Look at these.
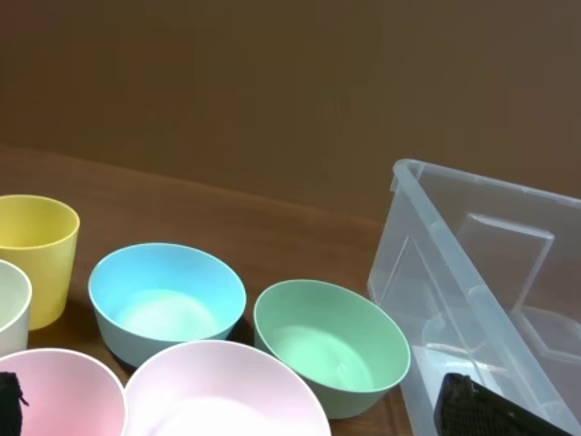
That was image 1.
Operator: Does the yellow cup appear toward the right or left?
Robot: left
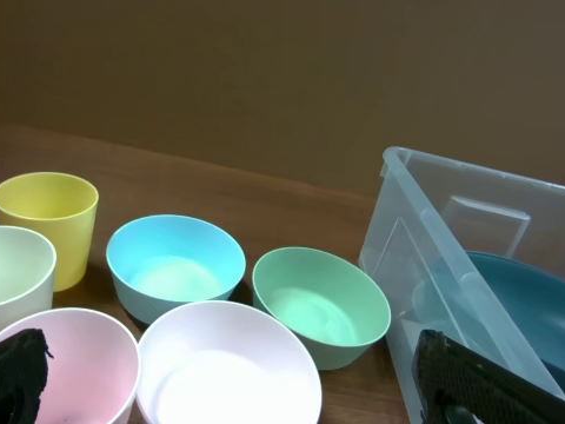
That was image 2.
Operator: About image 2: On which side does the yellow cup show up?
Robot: left
